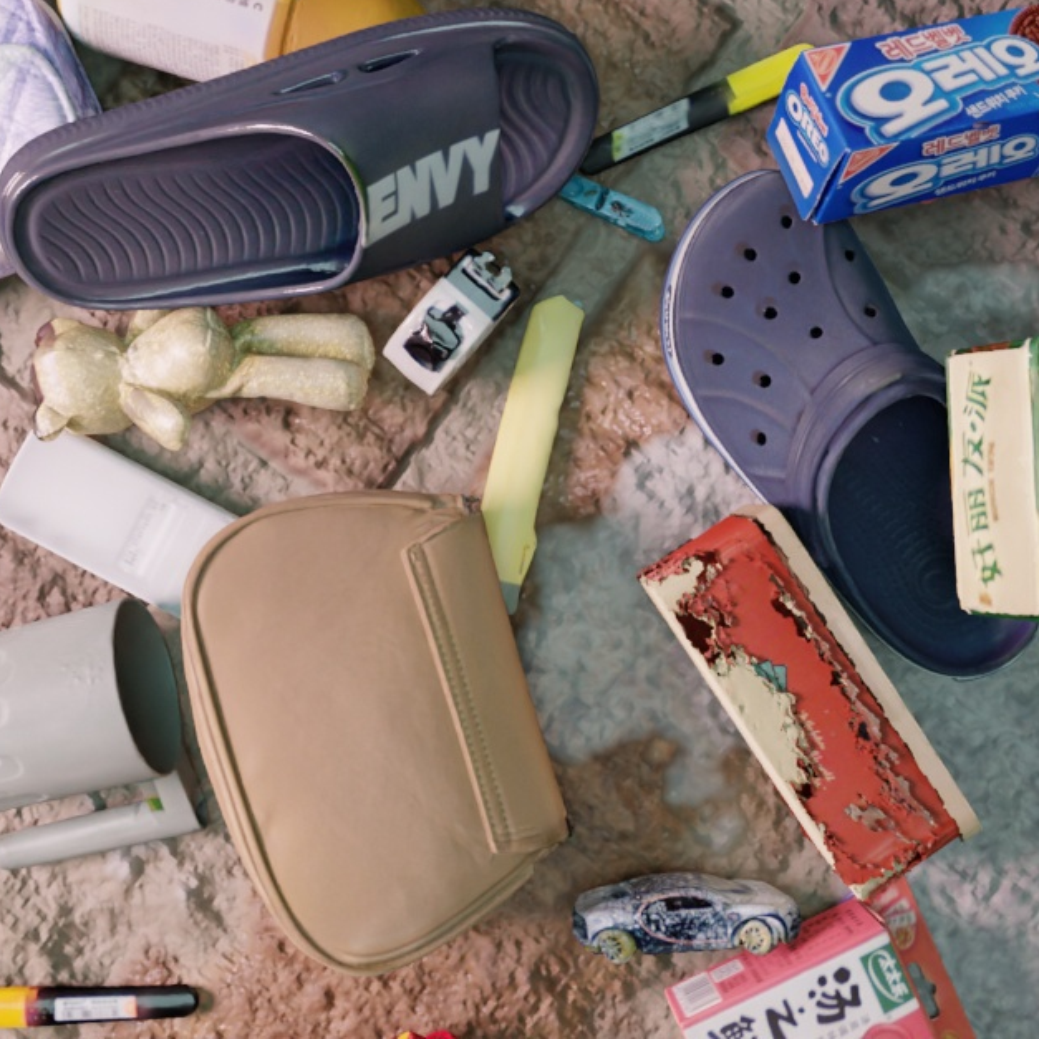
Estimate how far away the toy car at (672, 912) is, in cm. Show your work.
Edge pixels: (572, 922), (798, 908)
True span across the line of sight ≈ 10.4 cm
Span in pixels = √((798 - 572)² + (922 - 908)²) = 226 px
Focal length ≈ 1520 px
Depth = focal length · true span / span in pixels = 1520 · 10.4 / 226 = 69.9 cm
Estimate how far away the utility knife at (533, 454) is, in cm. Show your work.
Edge pixels: (571, 300), (507, 608)
True span across the line of sight ≈ 14.8 cm
Span in pixels = √((571 - 507)² + (608 - 300)²) = 315 px
Depth = focal length · true span / span in pixels = 1520 · 14.8 / 315 = 71.4 cm
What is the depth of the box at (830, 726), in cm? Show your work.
Edge pixels: (702, 533), (918, 862)
True span across the line of sight ≈ 17.5 cm
Span in pixels = √((918 - 702)² + (862 - 533)²) = 394 px
Depth = focal length · true span / span in pixels = 1520 · 17.5 / 394 = 67.5 cm
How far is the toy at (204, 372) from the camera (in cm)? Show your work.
Edge pixels: (34, 374), (369, 374)
True span across the line of sight ≈ 15.5 cm
Span in pixels = 369 - 34 = 335 px
Depth = focal length · true span / span in pixels = 1520 · 15.5 / 335 = 70.3 cm
